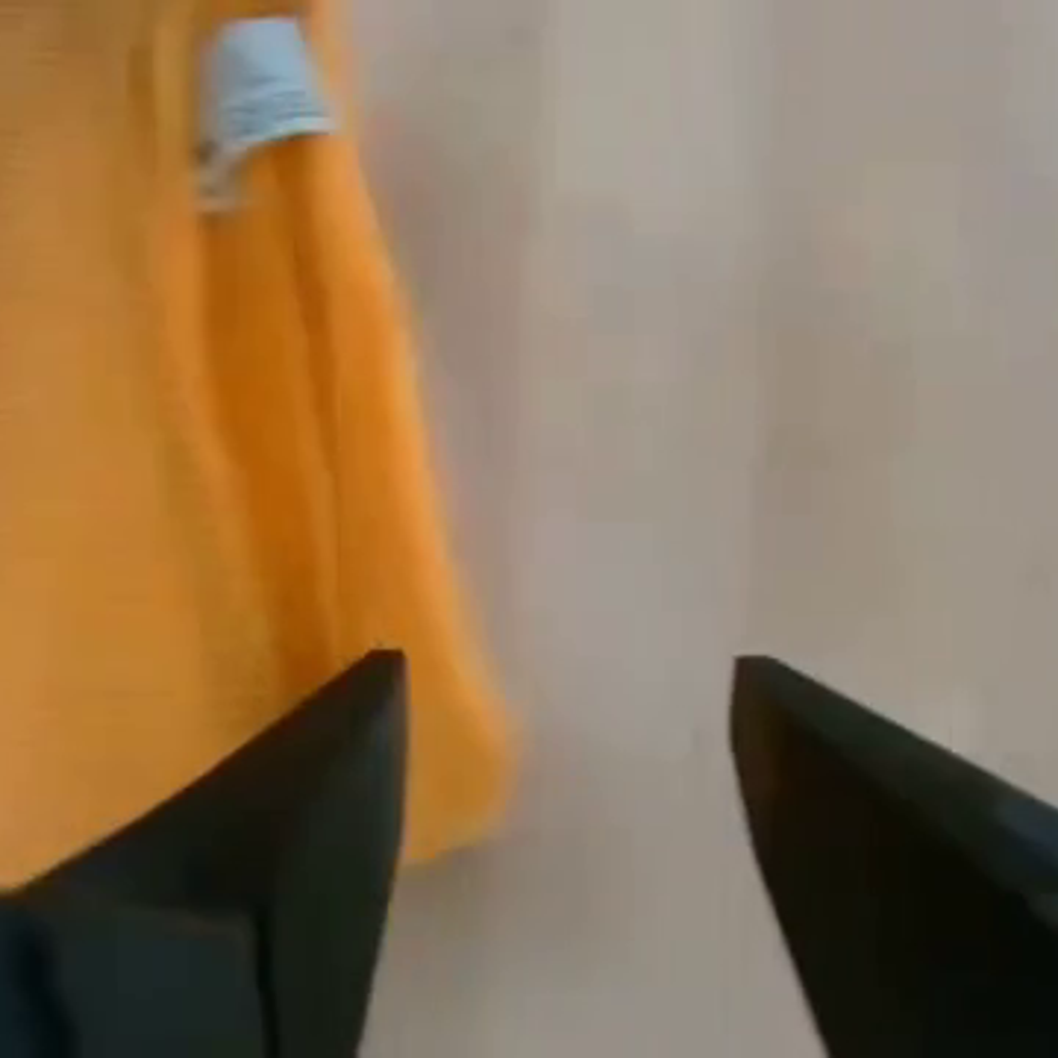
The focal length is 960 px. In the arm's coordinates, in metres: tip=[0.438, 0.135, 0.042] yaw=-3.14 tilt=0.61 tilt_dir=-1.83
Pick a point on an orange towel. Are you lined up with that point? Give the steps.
Orange towel: at (27, 495)
Going straight down, the gripper lands at: (499, 711)
Gap right in the image: about -0.072 m
Gap up in the image: about 0.029 m
Image right, in the arm's axes = (cos(yaw), sin(yaw)) = (cos(-3.14), sin(-3.14)) = (-1.000, -0.002)
Image up, in the arm's axes = (-sin(yaw), cos(yaw)) = (0.002, -1.000)
Move = gap right * image right + gap up * image up = -0.072 * (-1.000, -0.002) + 0.029 * (0.002, -1.000) = (0.072, -0.029) m
New position = tip + move = (0.438, 0.135) + (0.072, -0.029) = (0.510, 0.106) m
Length of the move = sqrt(0.072^2 + (-0.029)^2) = 0.078 m
Lined up (within 0.02 m)? 0.078 >= 0.02, so no
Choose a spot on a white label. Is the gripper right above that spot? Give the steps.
White label: at (263, 101)
Going straight down, the gripper lands at: (499, 711)
Gap right in the image: about -0.041 m
Gap up in the image: about 0.082 m
Image right, in the arm's axes = (cos(yaw), sin(yaw)) = (cos(-3.14), sin(-3.14)) = (-1.000, -0.002)
Image up, in the arm's axes = (-sin(yaw), cos(yaw)) = (0.002, -1.000)
Move = gap right * image right + gap up * image up = -0.041 * (-1.000, -0.002) + 0.082 * (0.002, -1.000) = (0.041, -0.082) m
New position = tip + move = (0.438, 0.135) + (0.041, -0.082) = (0.479, 0.053) m
Length of the move = sqrt(0.041^2 + (-0.082)^2) = 0.092 m
Lined up (within 0.02 m)? 0.092 >= 0.02, so no
